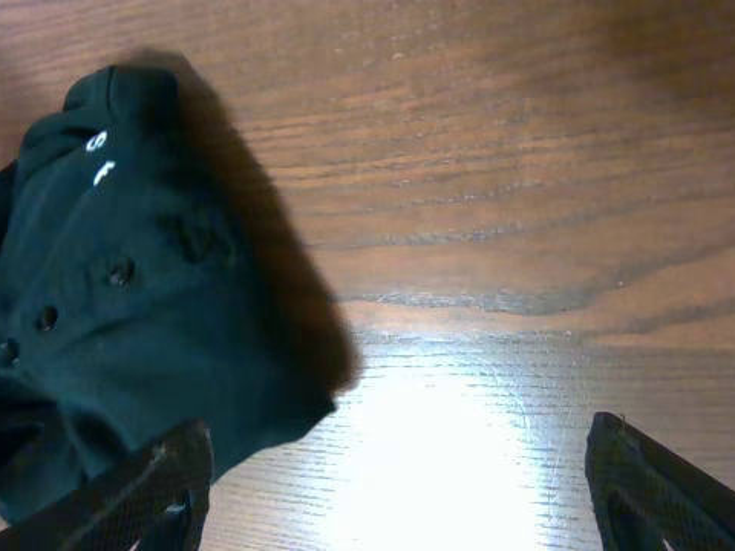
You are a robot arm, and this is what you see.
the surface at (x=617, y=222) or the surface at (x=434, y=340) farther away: The surface at (x=434, y=340).
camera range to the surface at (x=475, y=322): 22.9cm.
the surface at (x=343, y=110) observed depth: 24.0cm.
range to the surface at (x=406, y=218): 23.5cm.
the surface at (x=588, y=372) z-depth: 21.3cm.
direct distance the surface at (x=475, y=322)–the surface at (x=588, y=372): 5.4cm.
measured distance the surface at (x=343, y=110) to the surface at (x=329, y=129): 1.1cm.
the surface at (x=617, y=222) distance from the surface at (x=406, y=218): 9.2cm.
